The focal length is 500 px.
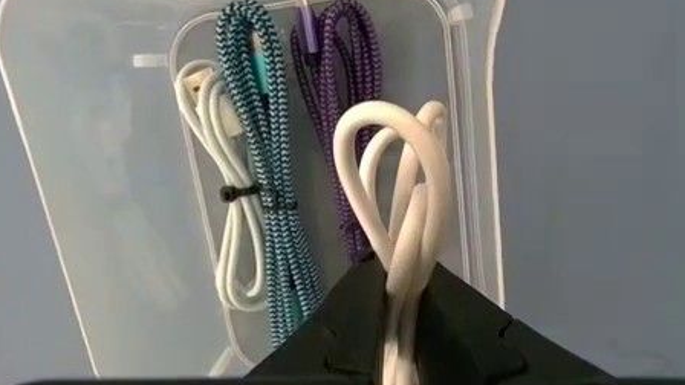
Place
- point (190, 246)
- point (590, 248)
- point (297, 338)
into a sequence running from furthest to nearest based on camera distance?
point (190, 246) → point (590, 248) → point (297, 338)

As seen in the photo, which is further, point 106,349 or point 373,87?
point 106,349

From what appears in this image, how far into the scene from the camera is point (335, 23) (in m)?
0.192

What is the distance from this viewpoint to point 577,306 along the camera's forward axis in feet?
0.727

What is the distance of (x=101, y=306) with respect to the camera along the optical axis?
10.09 inches

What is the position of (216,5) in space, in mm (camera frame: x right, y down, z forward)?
(-53, -78, 207)

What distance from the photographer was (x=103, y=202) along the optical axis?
240 millimetres

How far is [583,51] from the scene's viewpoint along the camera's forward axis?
19.3 cm

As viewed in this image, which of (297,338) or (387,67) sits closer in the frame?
(297,338)

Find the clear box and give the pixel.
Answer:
(58, 139)

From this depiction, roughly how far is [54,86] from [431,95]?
6.71 inches

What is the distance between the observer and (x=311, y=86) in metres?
0.199

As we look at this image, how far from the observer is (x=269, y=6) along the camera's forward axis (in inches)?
8.02

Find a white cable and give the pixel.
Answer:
[398,200]

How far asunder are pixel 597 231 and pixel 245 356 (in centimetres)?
17.8

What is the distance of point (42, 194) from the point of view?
242 millimetres

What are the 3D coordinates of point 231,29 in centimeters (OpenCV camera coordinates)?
(-4.1, -6.1, 18.5)

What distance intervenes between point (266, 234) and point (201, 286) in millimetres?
53

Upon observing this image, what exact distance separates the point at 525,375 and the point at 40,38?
9.61 inches
